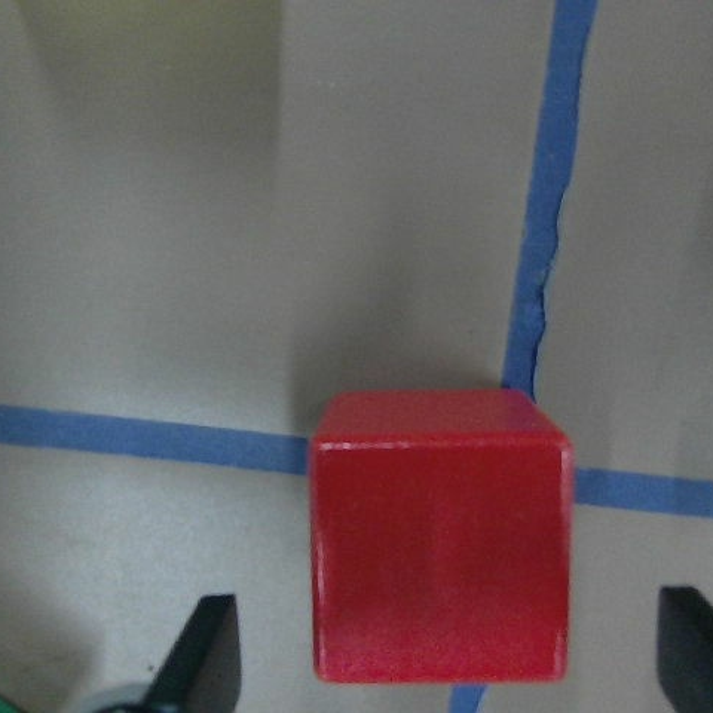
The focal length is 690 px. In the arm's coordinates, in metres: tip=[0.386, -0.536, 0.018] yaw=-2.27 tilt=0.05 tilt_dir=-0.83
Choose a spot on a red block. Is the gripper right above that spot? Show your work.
Red block: at (440, 489)
Going straight down, the gripper lands at: (443, 605)
Gap right in the picture ≈ -0.001 m
Gap up in the picture ≈ 0.036 m
Picture right, in the arm's axes = (cos(yaw), sin(yaw)) = (cos(-2.27), sin(-2.27)) = (-0.644, -0.765)
Picture up, in the arm's axes = (-sin(yaw), cos(yaw)) = (0.765, -0.644)
Move = gap right · picture right + gap up · picture up = -0.001 · (-0.644, -0.765) + 0.036 · (0.765, -0.644) = (0.028, -0.022) m
Goal = tip + move = (0.386, -0.536) + (0.028, -0.022) = (0.414, -0.558) m
Distance to move = √(0.028² + (-0.022)²) = 0.036 m
Lined up (within 0.02 m)? 0.036 ≥ 0.02, so no
